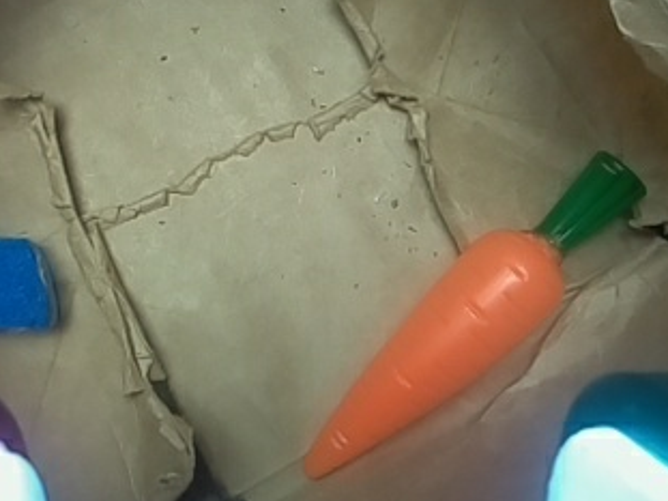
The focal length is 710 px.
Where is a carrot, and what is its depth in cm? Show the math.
Pixel: (445, 353)
Edges: (314, 477), (625, 165)
Apparent size = √((625 − 314)² + (477 − 165)²) = 441 px
Actual size ≈ 12.9 cm
Distance from the camera = focal length × actual size ÷ apparent size = 710 × 12.9 ÷ 441 = 20.8 cm
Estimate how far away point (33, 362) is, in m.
0.22
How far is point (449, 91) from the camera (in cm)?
23.3
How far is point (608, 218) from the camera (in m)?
0.20
